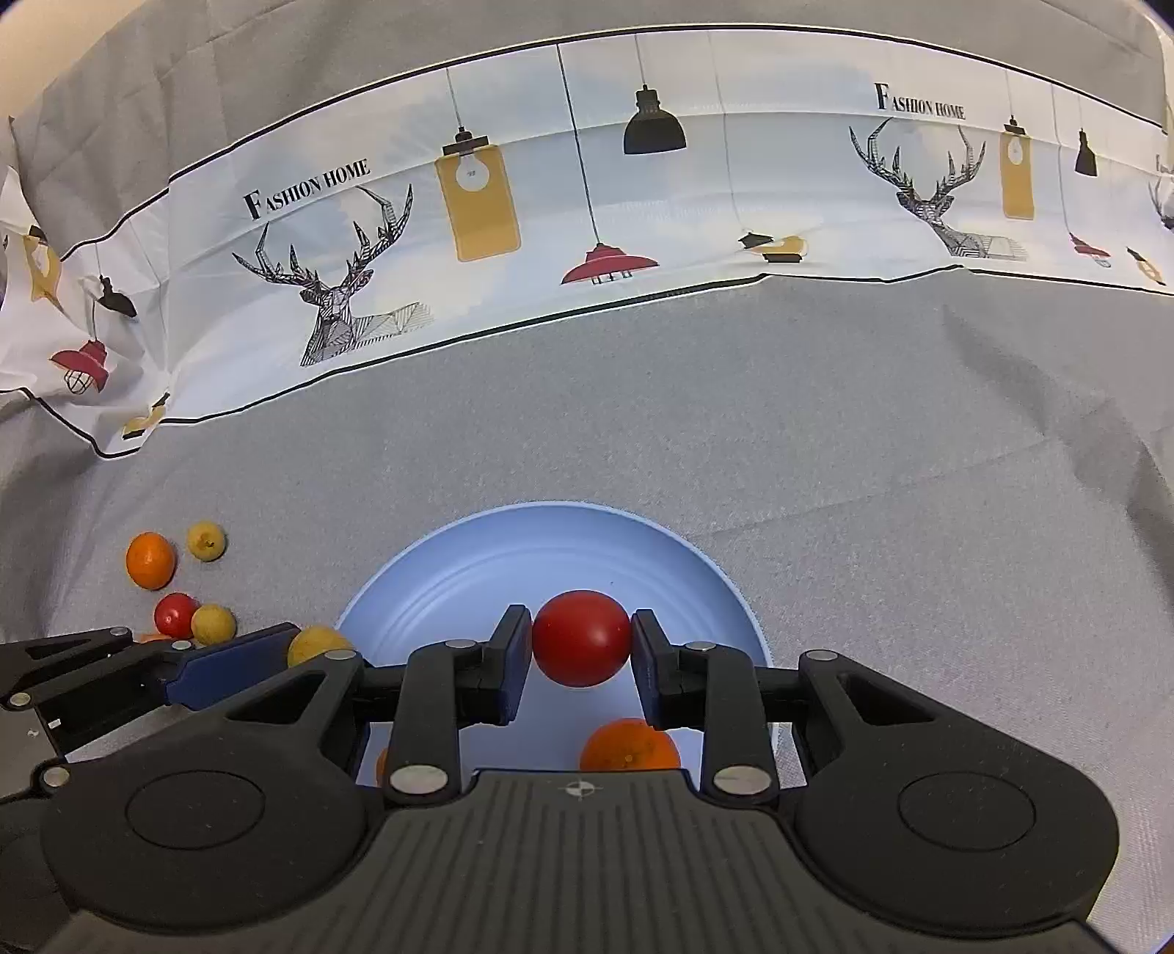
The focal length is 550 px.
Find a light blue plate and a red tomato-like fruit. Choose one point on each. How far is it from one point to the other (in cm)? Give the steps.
Light blue plate: pixel (450, 588), depth ~ 26.6 cm
Red tomato-like fruit: pixel (580, 630), depth ~ 13.3 cm
Gap across the image ~ 6.7 cm
Depth gap = 26.6 - 13.3 = 13.3 cm
Distance = sqrt(gap across the image**2 + depth gap**2) = sqrt(6.7**2 + 13.3**2) = 14.9 cm
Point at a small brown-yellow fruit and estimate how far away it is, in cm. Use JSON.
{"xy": [205, 538], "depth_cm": 29.5}
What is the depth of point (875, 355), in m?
0.332
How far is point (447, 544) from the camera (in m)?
0.266
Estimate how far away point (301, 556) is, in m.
0.301
